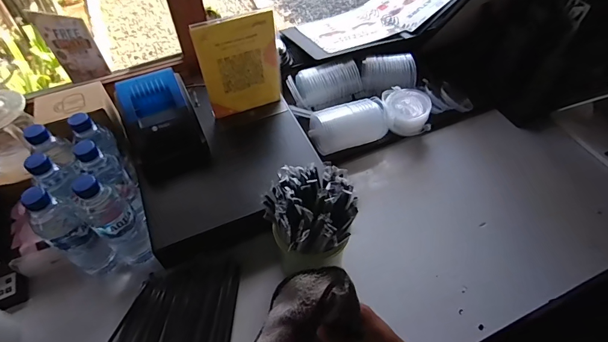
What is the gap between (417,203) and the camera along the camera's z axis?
745 millimetres

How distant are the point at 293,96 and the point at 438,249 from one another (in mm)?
453

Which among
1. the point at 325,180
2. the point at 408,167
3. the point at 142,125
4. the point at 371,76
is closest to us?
the point at 325,180

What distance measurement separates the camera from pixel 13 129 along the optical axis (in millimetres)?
610

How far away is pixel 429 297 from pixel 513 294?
0.468 ft

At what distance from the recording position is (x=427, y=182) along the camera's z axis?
2.555 ft

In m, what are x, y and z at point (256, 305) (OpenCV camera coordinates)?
(-0.082, 0.230, 0.626)

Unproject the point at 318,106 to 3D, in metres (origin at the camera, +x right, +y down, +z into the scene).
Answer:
(0.035, -0.152, 0.866)

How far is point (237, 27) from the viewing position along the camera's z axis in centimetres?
63.6

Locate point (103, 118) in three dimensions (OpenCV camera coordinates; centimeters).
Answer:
(-35.5, -9.3, 64.8)

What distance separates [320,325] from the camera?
1.325 ft

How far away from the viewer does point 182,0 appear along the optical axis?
77.0 centimetres

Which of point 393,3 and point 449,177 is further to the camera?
point 393,3

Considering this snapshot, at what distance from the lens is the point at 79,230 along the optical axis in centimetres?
55.8

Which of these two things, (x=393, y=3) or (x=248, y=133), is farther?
(x=393, y=3)

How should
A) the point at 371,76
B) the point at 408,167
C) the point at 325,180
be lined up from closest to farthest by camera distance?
the point at 325,180
the point at 408,167
the point at 371,76

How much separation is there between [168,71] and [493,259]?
0.708 meters

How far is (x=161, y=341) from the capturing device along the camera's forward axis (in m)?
0.575

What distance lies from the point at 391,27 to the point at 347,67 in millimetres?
194

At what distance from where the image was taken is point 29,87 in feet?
6.411

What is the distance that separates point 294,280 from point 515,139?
0.669 metres

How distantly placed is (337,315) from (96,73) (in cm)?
82.7
